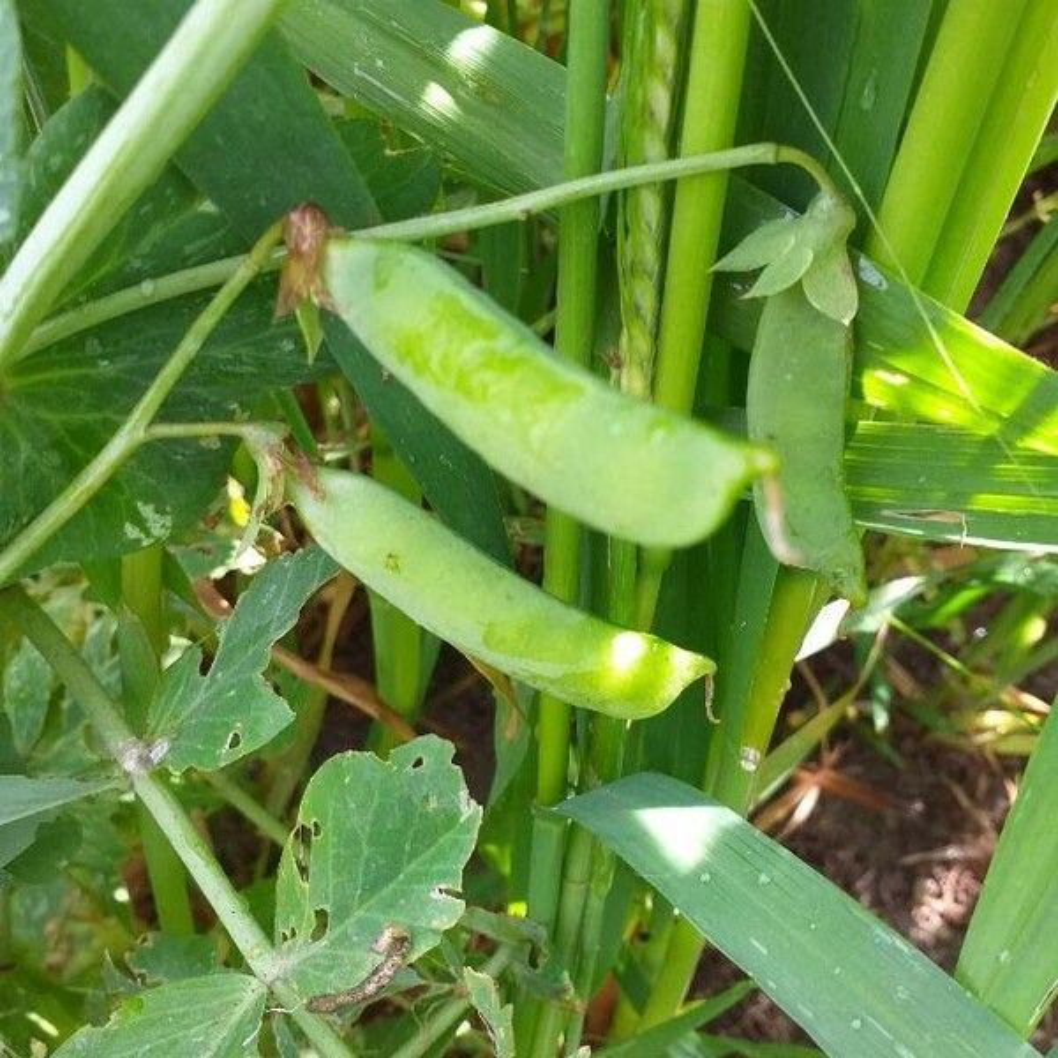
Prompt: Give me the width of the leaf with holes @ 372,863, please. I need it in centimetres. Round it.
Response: 3cm.

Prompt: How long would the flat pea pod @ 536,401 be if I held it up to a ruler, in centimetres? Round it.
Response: 5cm.

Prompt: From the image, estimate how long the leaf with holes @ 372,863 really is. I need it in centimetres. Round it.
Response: 4cm.

